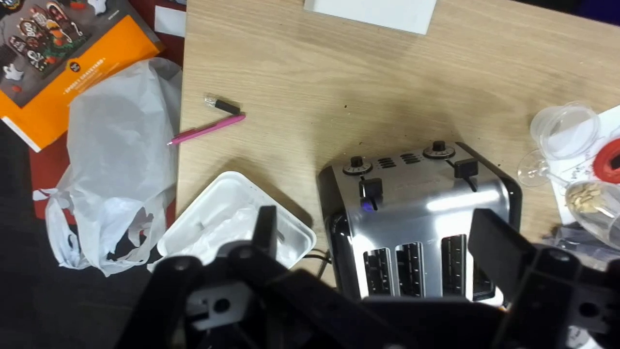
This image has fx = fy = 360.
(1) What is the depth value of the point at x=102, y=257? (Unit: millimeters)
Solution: ~564 mm
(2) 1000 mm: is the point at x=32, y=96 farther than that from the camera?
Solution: nope
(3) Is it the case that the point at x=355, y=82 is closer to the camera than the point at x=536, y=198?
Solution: yep
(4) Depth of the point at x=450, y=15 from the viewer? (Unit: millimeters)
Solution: ~565 mm
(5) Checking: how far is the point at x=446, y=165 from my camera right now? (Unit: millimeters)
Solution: ~572 mm
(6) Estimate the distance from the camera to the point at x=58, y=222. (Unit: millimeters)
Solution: ~633 mm
